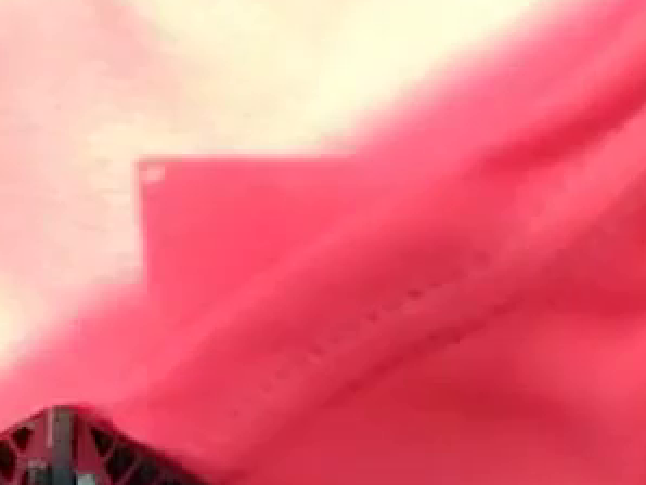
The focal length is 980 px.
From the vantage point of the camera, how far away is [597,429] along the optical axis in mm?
145

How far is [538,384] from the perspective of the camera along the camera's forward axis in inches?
5.64

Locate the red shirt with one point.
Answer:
[399, 362]

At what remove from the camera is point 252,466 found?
0.14 meters

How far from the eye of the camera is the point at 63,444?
119 millimetres

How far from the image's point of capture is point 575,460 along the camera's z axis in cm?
14.5

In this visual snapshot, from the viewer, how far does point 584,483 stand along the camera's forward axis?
0.14 meters

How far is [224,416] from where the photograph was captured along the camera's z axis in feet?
0.44
